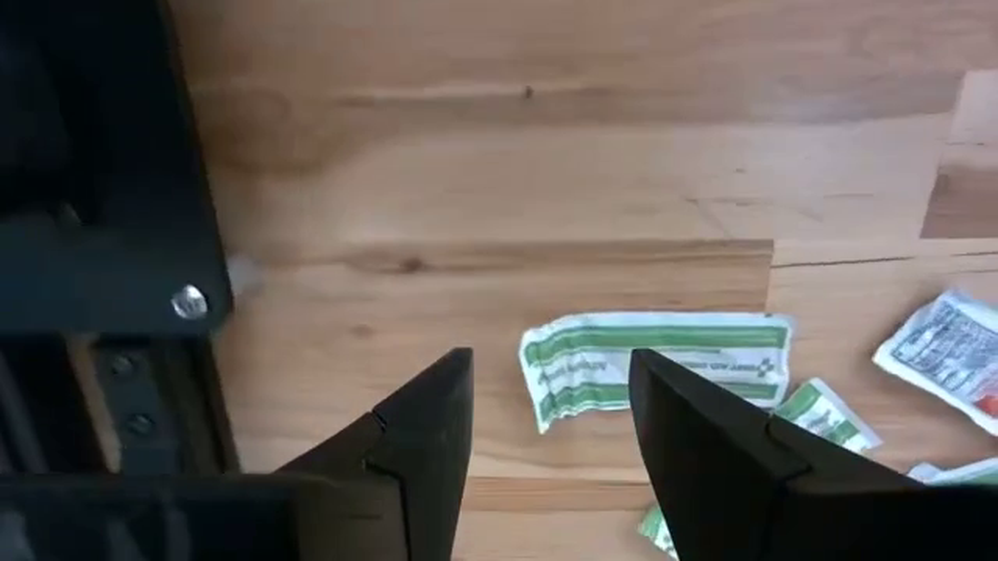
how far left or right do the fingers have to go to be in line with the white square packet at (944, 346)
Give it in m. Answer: About 0.126 meters right, I think.
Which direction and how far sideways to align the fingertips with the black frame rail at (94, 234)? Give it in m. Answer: From here, 0.122 meters left.
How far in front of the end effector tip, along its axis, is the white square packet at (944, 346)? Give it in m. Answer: The white square packet at (944, 346): 0.043 meters.
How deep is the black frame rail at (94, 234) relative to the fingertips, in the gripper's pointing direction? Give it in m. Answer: Looks like 0.037 meters.
